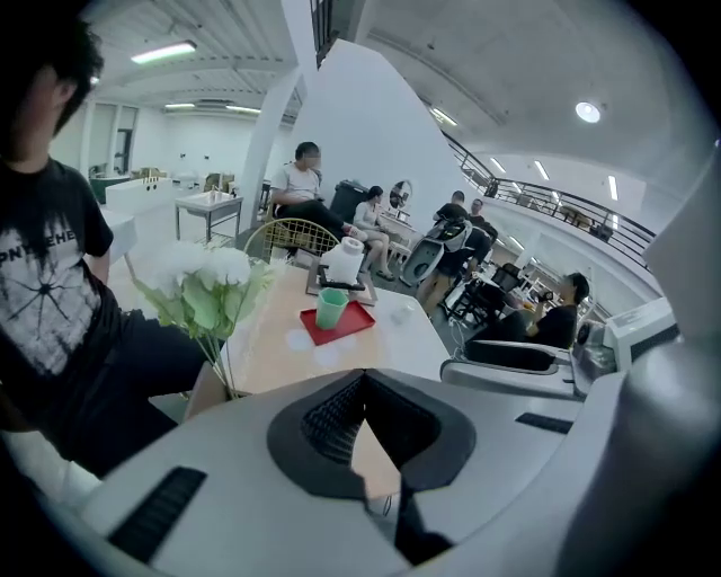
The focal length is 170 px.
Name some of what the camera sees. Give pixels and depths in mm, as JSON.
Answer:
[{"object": "cup", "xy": [332, 309], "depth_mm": 384}]

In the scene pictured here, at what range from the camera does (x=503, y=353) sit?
0.146 meters

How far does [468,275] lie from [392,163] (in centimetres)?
247.0

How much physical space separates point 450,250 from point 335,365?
4.558 feet

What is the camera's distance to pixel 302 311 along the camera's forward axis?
1.380ft

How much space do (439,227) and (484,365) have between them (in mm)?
1713

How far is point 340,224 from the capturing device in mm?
1591

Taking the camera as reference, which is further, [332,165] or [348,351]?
[332,165]

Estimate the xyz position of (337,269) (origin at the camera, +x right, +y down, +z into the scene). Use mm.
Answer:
(-77, -53, 529)

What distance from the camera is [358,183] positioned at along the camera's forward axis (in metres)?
2.562

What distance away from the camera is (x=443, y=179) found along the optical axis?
303.6 centimetres

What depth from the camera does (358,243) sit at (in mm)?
524

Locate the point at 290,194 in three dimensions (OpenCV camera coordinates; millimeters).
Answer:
(-690, -888, 1446)

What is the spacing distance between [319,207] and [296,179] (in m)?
0.457

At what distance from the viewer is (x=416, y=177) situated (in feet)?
9.589

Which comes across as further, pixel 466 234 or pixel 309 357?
pixel 466 234

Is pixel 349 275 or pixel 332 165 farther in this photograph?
pixel 332 165

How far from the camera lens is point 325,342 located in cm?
38.5
